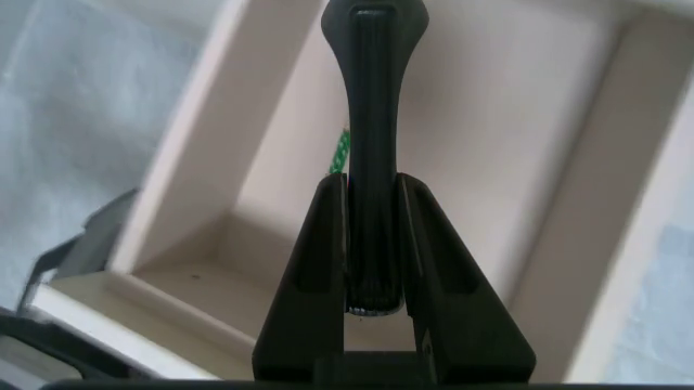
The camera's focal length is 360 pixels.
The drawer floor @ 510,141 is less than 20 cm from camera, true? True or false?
false
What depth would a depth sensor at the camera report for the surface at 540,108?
Roughly 39.7 cm.
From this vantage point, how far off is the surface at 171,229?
Its depth is about 31.0 cm.
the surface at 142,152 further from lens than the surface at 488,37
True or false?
true
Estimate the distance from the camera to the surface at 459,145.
Approximately 40.4 cm.
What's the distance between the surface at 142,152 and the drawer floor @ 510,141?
About 88.6 cm.
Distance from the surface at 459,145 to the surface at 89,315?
Best guess: 37.6 cm.
